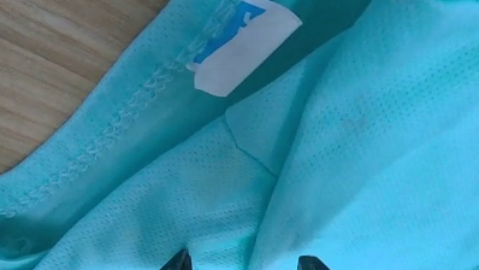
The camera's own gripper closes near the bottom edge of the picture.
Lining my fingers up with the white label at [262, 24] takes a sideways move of 0.5 cm right.
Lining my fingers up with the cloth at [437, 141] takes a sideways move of 5.4 cm right.
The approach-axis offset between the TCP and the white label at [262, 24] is 1.0 cm.
